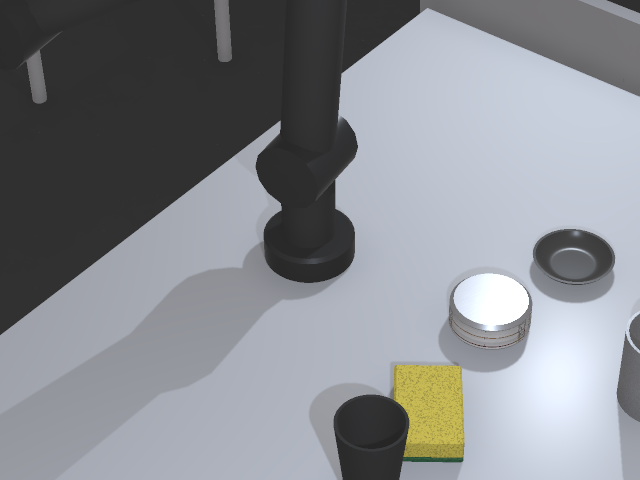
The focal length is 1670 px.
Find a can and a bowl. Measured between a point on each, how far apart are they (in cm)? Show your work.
Can: at (490, 311), depth ≈ 170.6 cm
Bowl: at (573, 256), depth ≈ 181.2 cm
Difference across the image ≈ 11.5 cm
Depth difference = 181.2 - 170.6 = 10.6 cm
Straight-line distance = √(difference across the image² + depth difference²) = √(11.5² + 10.6²) = 15.6 cm
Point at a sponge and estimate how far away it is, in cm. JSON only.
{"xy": [431, 411], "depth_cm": 161.3}
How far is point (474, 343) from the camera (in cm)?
170.9
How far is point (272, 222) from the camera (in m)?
1.815
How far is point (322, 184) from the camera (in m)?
1.701
